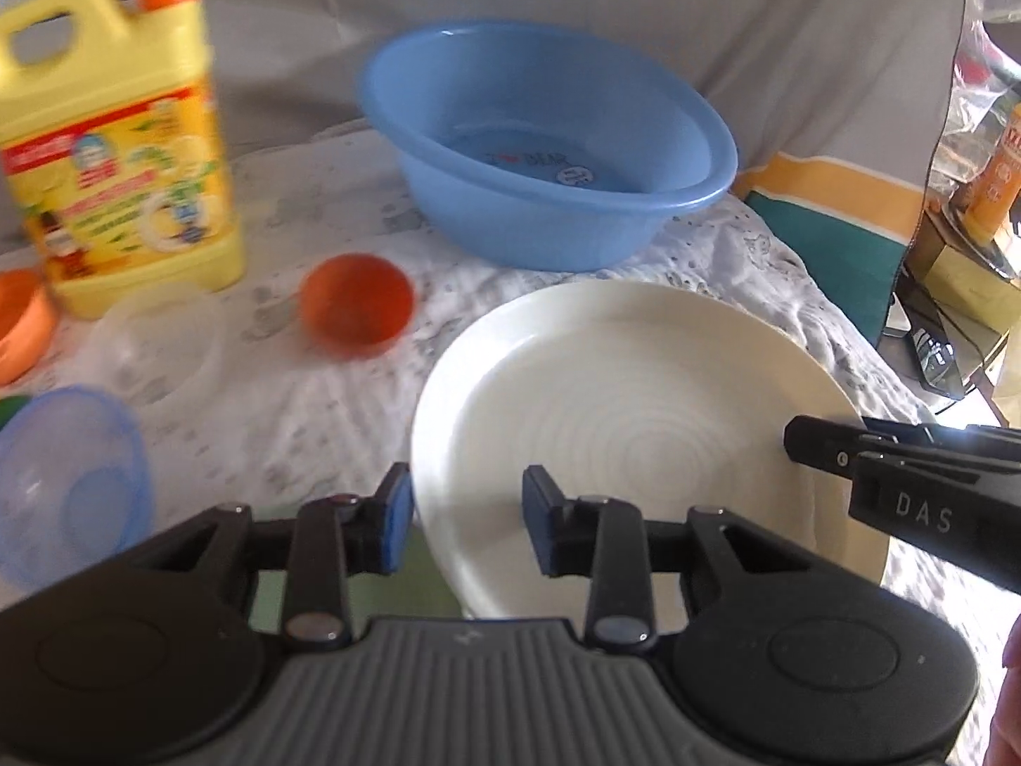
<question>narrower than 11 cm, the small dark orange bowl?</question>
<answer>yes</answer>
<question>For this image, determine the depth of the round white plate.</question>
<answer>19.3 cm</answer>
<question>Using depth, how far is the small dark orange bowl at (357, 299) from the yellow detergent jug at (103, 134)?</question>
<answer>18.4 cm</answer>
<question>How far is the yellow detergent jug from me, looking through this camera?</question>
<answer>22.1 cm</answer>
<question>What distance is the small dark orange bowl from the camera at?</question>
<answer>30.5 cm</answer>
